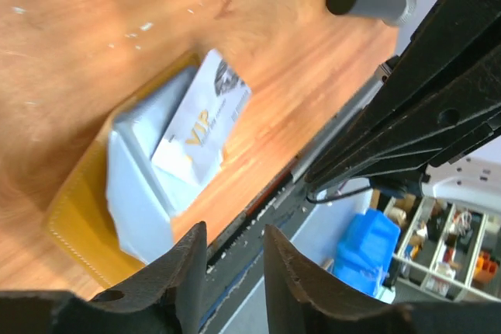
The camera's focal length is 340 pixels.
Operator: how much left or right till im lined up with the card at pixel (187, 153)
In centimeters, please. No need to be exact. Format: JSON Positive means right.
Robot: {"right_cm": -4}
Operator: At what distance from the camera does the card appear? In centimeters, please. No need to be exact. Format: JSON
Robot: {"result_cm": 24}
